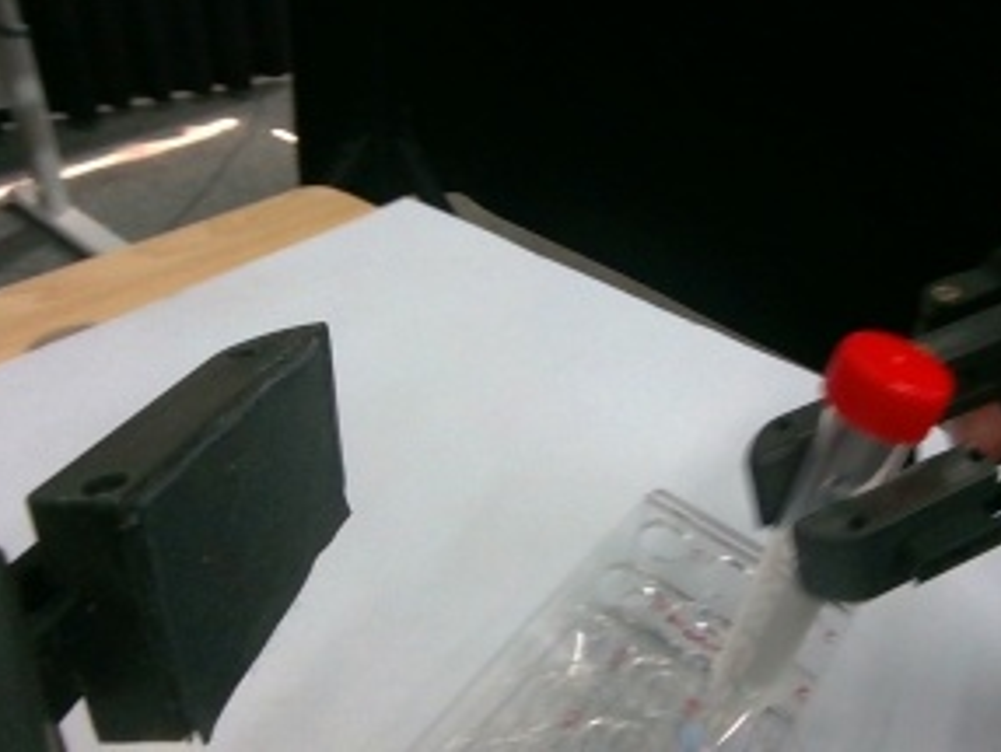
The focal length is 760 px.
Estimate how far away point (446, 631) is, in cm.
29.4
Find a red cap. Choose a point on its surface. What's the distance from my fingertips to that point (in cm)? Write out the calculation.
Where the fingertips would meet: pixel (673, 383), depth ≈ 11.4 cm
Red cap: pixel (890, 382), depth ≈ 13.1 cm
Ahead = object depth − fingertip depth = 13.1 − 11.4 = 1.7 cm
Right of the fingertips ≈ 3.9 cm
Down from the fingertips ≈ 0.1 cm
Distance = √(ahead² + right² + down²) = √(1.7² + 3.9² + 0.1²) = 4.3 cm
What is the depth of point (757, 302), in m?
1.08
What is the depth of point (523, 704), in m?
0.21
